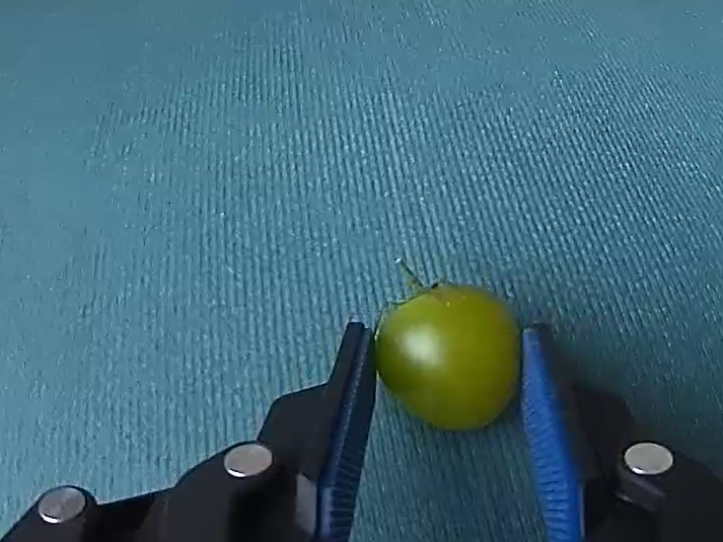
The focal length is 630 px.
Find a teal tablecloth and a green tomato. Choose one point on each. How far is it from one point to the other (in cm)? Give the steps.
Teal tablecloth: at (207, 92), depth ≈ 19.4 cm
Green tomato: at (447, 371), depth ≈ 11.8 cm
Gap in the image plane ≈ 10.3 cm
Depth gap = 19.4 − 11.8 = 7.6 cm
Total distance = √(gap in the image plane² + depth gap²) = √(10.3² + 7.6²) = 12.8 cm
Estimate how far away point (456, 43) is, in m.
0.221
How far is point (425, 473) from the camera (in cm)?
12.2
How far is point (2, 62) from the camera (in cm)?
20.0
